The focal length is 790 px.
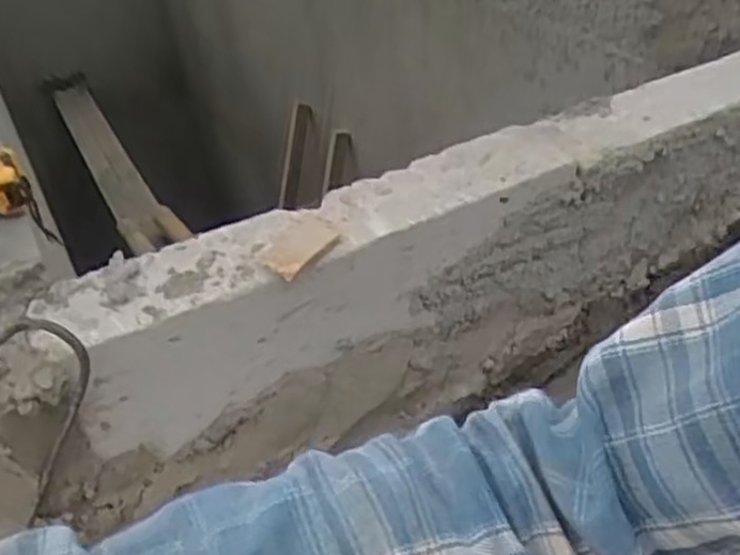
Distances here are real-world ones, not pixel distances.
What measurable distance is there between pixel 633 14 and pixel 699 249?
2.400ft

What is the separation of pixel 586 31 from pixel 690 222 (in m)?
0.805

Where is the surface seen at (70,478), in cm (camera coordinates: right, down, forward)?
(-23.3, 15.7, 63.2)

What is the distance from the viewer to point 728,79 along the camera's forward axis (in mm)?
870

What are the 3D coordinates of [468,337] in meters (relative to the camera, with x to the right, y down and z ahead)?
(0.098, 0.059, 0.769)

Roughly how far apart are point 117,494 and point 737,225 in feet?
2.304

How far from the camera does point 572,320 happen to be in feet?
2.681

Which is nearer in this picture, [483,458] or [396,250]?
[483,458]

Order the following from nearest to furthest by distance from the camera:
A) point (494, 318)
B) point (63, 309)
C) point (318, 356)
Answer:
point (63, 309), point (318, 356), point (494, 318)

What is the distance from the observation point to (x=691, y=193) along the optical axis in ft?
2.711

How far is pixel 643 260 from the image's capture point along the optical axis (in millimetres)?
832

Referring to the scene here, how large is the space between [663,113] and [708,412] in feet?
2.258

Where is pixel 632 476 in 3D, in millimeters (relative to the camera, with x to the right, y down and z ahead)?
(78, 59, 227)

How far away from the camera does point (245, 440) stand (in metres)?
0.693

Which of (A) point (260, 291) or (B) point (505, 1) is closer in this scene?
(A) point (260, 291)

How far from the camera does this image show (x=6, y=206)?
2.315 ft

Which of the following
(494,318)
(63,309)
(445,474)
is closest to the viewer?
(445,474)

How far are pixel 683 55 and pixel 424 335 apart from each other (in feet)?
2.978

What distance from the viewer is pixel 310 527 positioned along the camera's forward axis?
232mm

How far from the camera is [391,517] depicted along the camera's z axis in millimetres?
234

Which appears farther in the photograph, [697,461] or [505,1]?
[505,1]

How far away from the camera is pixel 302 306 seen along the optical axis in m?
0.661

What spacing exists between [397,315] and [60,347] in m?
0.282
